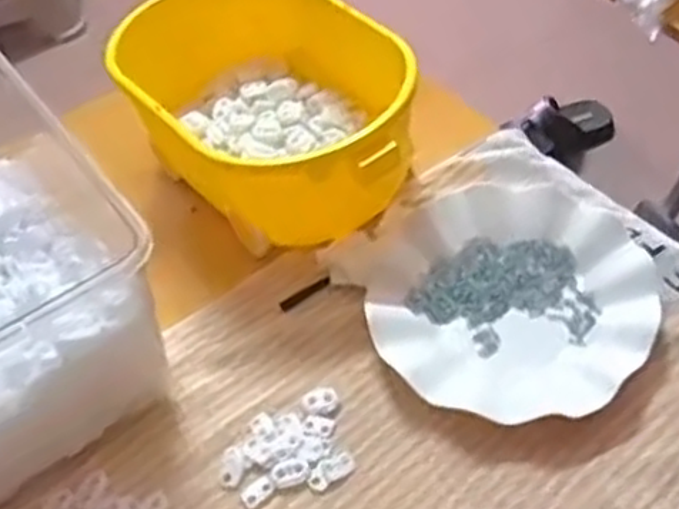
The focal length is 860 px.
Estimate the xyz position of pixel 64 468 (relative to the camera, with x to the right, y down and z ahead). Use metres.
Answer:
(-0.158, 0.125, 0.529)

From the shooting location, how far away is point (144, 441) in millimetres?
537

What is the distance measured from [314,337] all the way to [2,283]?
0.194m

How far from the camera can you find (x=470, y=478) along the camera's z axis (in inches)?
19.20

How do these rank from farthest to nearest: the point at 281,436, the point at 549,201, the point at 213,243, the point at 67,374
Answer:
the point at 213,243
the point at 549,201
the point at 281,436
the point at 67,374

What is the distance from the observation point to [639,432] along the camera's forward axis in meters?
0.491

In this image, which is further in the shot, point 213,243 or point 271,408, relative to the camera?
point 213,243

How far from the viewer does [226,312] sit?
591mm

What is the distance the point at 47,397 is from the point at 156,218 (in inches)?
14.64

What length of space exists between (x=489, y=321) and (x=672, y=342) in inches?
4.60

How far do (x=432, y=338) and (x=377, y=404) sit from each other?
2.18 inches

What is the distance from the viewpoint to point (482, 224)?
593 mm

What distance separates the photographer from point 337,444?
513mm

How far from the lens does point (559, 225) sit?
0.582 metres

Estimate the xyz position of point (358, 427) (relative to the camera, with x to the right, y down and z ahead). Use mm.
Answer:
(13, 103, 518)

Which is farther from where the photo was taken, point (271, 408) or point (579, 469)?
point (271, 408)

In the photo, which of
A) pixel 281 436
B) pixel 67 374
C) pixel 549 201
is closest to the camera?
pixel 67 374

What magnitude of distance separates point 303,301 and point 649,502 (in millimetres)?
256

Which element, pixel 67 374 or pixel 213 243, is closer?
pixel 67 374

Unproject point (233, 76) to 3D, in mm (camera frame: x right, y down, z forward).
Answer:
(-84, -146, 710)

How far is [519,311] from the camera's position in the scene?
0.556m

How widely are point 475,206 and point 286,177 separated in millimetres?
137

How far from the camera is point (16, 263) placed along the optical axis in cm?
56.4
